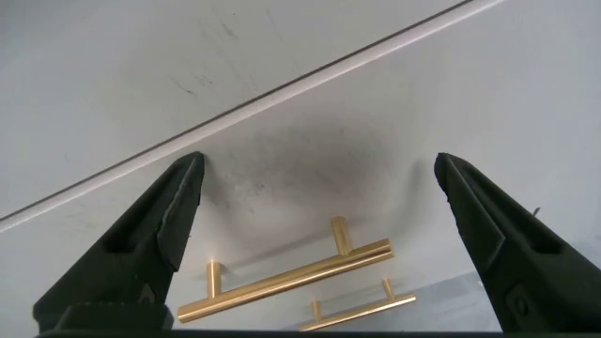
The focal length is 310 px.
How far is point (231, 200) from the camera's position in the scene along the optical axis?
0.163m

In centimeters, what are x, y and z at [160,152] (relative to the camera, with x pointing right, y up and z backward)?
(-6.3, 0.8, -13.8)

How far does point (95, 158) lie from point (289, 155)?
8.8 centimetres

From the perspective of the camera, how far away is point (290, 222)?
0.181m

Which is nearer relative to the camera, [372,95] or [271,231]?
[372,95]

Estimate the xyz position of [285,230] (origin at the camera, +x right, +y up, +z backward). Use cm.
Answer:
(-0.9, -3.6, -18.5)

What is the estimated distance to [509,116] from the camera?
0.150 meters

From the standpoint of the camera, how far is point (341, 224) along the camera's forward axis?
182 mm

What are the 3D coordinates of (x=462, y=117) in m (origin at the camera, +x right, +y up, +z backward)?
(0.078, 0.026, -0.147)

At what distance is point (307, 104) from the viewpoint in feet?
0.432

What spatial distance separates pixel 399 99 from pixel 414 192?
2.65 inches

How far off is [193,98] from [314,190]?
0.078 metres

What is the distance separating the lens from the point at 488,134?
0.511 feet

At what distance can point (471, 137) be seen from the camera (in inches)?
6.13

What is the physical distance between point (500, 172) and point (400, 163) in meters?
0.065

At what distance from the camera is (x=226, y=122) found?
0.133 m

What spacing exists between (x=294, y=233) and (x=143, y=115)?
0.352ft

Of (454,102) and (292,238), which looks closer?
(454,102)

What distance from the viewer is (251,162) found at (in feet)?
0.486

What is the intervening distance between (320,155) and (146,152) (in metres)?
0.080
